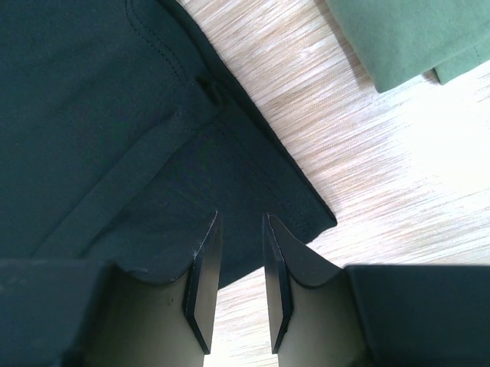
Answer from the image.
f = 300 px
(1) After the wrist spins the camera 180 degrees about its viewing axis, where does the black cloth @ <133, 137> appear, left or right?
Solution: right
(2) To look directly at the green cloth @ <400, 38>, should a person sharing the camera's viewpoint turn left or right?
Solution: right
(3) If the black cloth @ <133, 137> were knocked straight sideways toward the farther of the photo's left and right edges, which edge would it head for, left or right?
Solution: right
